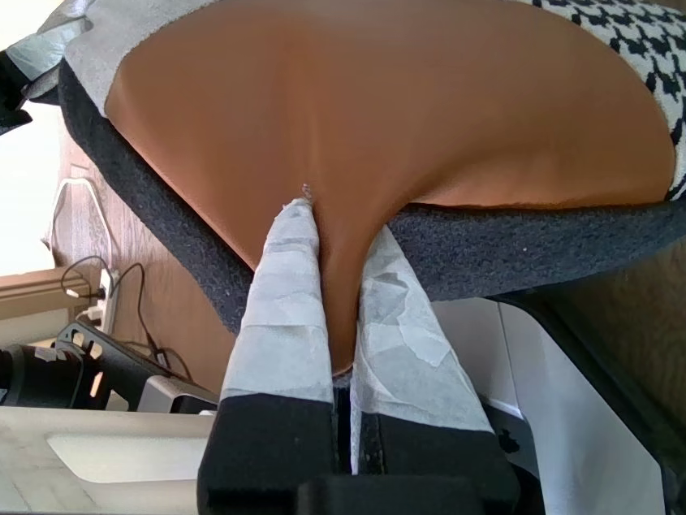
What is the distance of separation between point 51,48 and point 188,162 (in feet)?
0.786

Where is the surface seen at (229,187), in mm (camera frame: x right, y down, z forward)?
(-38, -23, 170)

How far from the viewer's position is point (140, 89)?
8.39 inches

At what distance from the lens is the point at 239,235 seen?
160mm

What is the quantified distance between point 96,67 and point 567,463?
0.485 metres

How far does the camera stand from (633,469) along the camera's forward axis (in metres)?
0.456

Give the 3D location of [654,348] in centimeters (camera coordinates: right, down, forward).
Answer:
(35.8, 10.6, 65.3)

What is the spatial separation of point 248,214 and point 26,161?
211.4 centimetres

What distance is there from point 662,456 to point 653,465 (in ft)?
0.035

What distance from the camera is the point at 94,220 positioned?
1573mm

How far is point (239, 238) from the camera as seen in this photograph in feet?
0.526

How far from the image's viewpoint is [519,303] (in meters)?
0.482

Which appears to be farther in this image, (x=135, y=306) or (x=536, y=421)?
(x=135, y=306)

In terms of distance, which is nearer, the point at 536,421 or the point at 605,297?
the point at 536,421

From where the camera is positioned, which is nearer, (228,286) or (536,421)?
(228,286)

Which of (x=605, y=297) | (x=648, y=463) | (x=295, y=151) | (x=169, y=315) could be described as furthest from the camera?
(x=169, y=315)

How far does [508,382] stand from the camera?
0.510 meters

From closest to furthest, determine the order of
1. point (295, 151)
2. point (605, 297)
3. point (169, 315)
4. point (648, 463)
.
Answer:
point (295, 151) < point (648, 463) < point (605, 297) < point (169, 315)

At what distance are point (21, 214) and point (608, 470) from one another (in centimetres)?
221.5

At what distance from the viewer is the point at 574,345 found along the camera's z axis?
0.472 metres

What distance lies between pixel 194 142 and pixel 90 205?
158.3 centimetres

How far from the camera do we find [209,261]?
0.603 feet

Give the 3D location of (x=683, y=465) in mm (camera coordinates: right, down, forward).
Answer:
(278, 171, 468)
